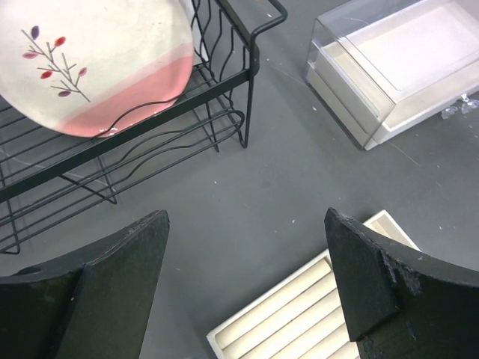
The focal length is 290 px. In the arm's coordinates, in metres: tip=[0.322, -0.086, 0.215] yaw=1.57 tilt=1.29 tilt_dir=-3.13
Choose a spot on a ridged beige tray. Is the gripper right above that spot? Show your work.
Ridged beige tray: pixel (315, 315)
Going straight down, the gripper lands at: (257, 267)
Gap right in the image ~ 0.059 m
Gap up in the image ~ -0.049 m
Image right, in the arm's axes = (cos(yaw), sin(yaw)) = (cos(1.57), sin(1.57)) = (0.001, 1.000)
Image up, in the arm's axes = (-sin(yaw), cos(yaw)) = (-1.000, 0.001)
Move = gap right * image right + gap up * image up = 0.059 * (0.001, 1.000) + (-0.049) * (-1.000, 0.001) = (0.049, 0.059) m
Goal = tip + move = (0.322, -0.086) + (0.049, 0.059) = (0.371, -0.027) m
Length of the move = sqrt(0.049**2 + 0.059**2) = 0.077 m
Lined up (within 0.02 m)? 0.077 >= 0.02, so no
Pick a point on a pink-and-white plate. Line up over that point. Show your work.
Pink-and-white plate: pixel (89, 60)
Going straight down, the gripper lands at: (257, 267)
Gap right in the image ~ -0.174 m
Gap up in the image ~ 0.202 m
Image right, in the arm's axes = (cos(yaw), sin(yaw)) = (cos(1.57), sin(1.57)) = (0.001, 1.000)
Image up, in the arm's axes = (-sin(yaw), cos(yaw)) = (-1.000, 0.001)
Move = gap right * image right + gap up * image up = -0.174 * (0.001, 1.000) + 0.202 * (-1.000, 0.001) = (-0.202, -0.174) m
Goal = tip + move = (0.322, -0.086) + (-0.202, -0.174) = (0.120, -0.260) m
Length of the move = sqrt((-0.202)**2 + (-0.174)**2) = 0.267 m
Lined up already (within 0.02 m)? 0.267 >= 0.02, so no
